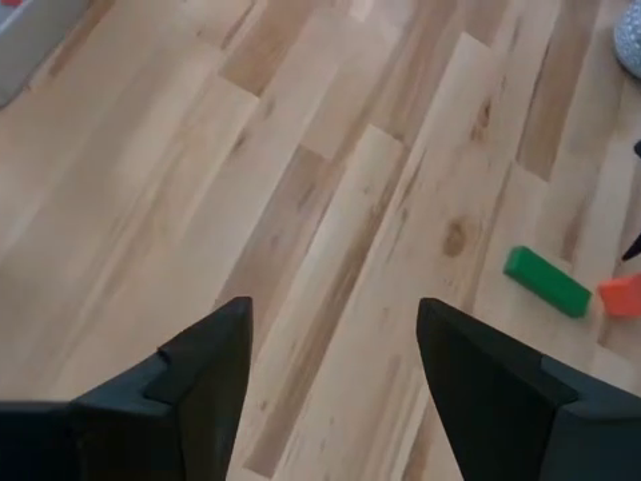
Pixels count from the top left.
1. Where would you grab the green bar block at (x=530, y=269), its left or right side, to pull it in toward the middle of the image?
Left.
2. Seen from behind a backlit sign showing this photo, does the orange block at (x=630, y=294) appear to the right or left of the green bar block at (x=530, y=269)?
Left.
